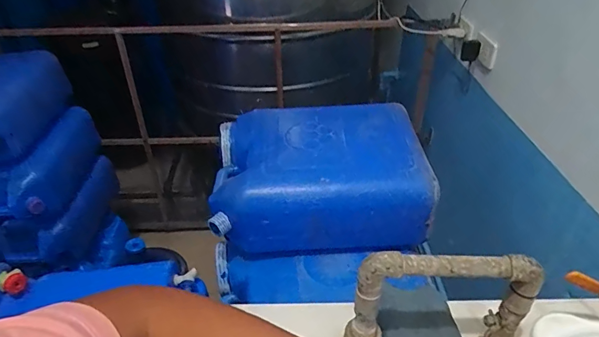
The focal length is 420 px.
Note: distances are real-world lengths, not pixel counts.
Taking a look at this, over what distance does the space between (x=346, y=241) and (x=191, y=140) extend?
3.571 feet

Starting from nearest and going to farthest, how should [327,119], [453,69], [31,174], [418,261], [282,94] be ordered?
1. [418,261]
2. [327,119]
3. [31,174]
4. [453,69]
5. [282,94]

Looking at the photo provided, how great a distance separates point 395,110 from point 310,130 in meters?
0.197

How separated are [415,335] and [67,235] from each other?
1.098 metres

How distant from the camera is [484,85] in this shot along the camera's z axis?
4.077 ft

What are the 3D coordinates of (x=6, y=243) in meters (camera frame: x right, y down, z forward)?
(-0.794, 0.204, 1.143)

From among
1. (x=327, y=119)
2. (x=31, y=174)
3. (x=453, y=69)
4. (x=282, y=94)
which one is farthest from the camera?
(x=282, y=94)

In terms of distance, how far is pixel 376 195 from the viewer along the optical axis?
0.739 m

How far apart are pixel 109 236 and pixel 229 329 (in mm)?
1260

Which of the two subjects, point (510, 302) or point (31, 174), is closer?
point (510, 302)

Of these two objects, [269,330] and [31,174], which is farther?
[31,174]

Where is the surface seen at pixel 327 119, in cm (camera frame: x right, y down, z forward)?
(5.9, -10.3, 88.5)

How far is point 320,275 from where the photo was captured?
0.815 metres

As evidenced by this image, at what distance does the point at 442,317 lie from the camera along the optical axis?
1.821ft

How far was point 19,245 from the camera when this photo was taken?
1152mm

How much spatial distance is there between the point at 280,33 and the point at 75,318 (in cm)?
135.7

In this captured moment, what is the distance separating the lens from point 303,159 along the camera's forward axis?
2.523ft

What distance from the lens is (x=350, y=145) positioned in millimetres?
826

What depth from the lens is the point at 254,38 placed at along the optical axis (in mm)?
1537

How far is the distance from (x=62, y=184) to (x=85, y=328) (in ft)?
3.312

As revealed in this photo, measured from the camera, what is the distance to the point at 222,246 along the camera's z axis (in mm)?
887

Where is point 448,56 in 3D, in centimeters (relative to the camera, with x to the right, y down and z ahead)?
(51.8, -39.1, 146.4)

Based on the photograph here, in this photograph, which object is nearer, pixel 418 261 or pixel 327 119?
pixel 418 261
